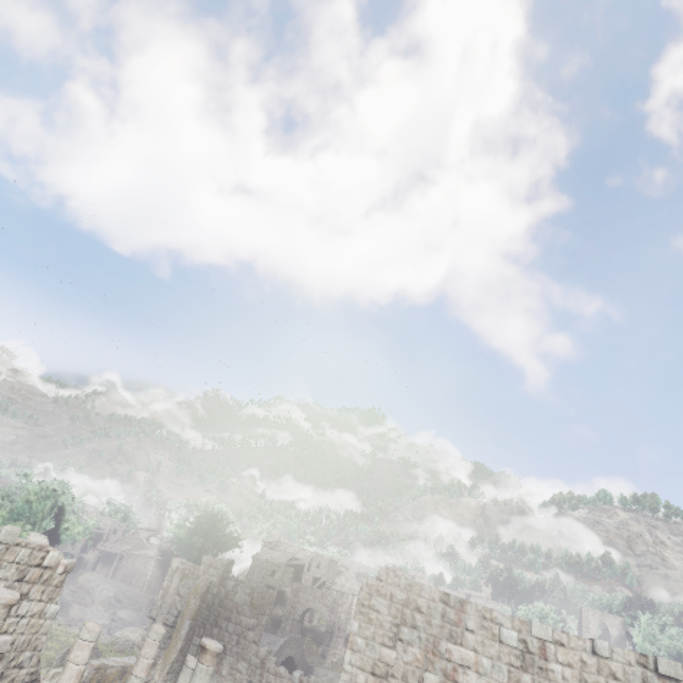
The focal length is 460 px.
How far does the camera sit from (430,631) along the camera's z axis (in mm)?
13656

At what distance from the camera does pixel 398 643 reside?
1362cm

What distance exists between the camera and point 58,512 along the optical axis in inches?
1224

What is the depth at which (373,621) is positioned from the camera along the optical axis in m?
13.6

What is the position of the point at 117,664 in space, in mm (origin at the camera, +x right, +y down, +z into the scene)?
(-8619, 12354, 18052)

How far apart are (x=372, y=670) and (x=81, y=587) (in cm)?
6420

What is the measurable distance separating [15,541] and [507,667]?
45.2ft

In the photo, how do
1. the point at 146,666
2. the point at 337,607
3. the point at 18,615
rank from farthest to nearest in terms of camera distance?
the point at 337,607
the point at 146,666
the point at 18,615

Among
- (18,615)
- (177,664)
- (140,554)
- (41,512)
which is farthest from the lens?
(140,554)

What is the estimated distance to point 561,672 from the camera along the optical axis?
42.2 ft

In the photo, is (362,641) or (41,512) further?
(41,512)

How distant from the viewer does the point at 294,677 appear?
71.5 feet

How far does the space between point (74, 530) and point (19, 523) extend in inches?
133

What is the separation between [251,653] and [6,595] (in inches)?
634

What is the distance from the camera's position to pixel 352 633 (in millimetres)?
13533

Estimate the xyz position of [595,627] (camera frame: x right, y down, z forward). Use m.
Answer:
(39.46, 44.72, 76.26)

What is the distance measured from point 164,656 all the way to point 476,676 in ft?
50.7

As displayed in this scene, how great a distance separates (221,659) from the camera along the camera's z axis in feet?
74.3

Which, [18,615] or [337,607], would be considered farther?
[337,607]

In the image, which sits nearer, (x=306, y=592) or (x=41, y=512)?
(x=41, y=512)

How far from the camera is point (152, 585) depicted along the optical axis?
229 ft

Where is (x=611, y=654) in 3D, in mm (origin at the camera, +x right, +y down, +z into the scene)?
(7036, 8220, 12851)

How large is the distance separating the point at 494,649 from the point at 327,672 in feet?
157
